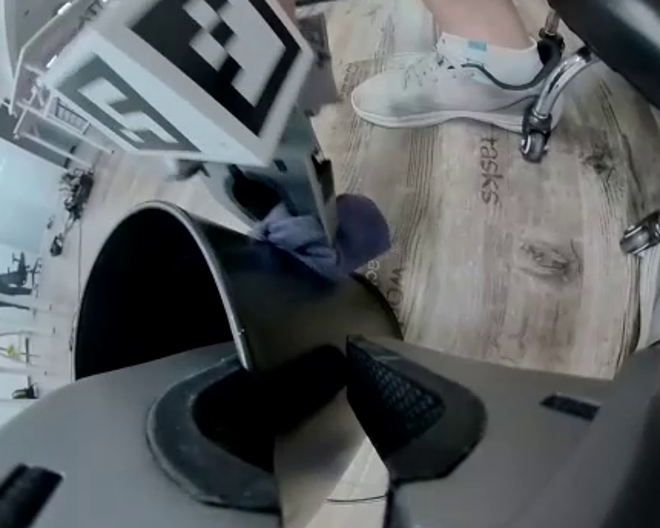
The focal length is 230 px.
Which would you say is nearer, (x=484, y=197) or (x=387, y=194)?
(x=484, y=197)

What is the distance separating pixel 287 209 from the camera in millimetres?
156

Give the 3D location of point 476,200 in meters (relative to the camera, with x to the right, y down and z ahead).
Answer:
(0.189, -0.076, 0.265)

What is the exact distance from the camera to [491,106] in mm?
221

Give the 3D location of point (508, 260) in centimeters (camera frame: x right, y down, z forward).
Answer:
(21.2, 0.2, 24.2)

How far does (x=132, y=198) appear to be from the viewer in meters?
0.70

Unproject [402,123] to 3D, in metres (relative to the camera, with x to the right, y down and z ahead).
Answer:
(0.115, -0.210, 0.306)

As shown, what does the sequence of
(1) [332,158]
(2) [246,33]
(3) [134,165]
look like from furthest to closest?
(3) [134,165], (1) [332,158], (2) [246,33]

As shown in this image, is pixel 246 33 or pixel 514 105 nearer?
pixel 246 33

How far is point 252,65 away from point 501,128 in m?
0.36

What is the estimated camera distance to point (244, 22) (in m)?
0.05

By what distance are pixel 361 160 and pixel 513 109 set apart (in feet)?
0.75

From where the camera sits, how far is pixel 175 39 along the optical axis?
0.113 ft

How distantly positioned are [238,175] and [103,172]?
1775 millimetres

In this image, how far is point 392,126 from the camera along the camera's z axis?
0.32 m

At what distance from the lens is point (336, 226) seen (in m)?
0.18

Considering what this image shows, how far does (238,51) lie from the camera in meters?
0.05

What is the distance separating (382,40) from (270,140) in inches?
21.14

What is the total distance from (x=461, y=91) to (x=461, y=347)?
30.9cm

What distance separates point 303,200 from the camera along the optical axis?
143mm

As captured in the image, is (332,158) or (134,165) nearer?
(332,158)

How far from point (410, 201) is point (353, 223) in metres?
0.15

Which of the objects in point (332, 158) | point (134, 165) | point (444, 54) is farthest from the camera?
point (134, 165)
